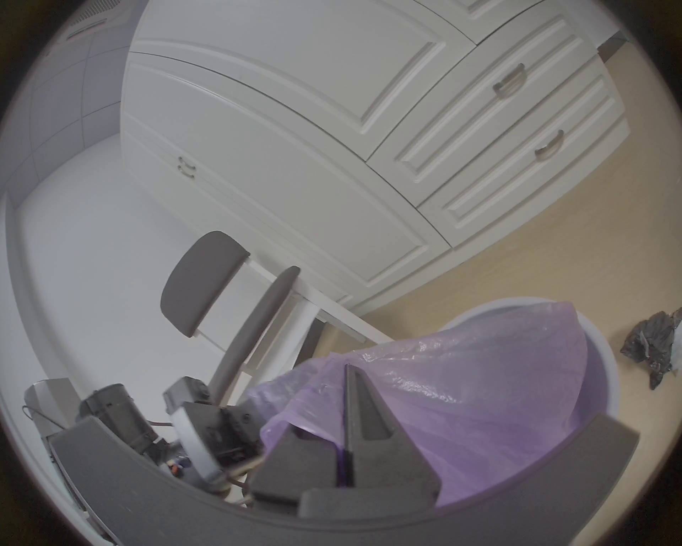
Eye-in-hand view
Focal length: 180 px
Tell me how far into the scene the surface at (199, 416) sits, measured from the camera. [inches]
3.0 in
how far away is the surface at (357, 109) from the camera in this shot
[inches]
13.4 in
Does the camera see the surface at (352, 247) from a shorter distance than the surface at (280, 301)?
no
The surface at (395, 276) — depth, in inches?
26.3 in
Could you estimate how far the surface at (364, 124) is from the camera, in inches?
14.3 in
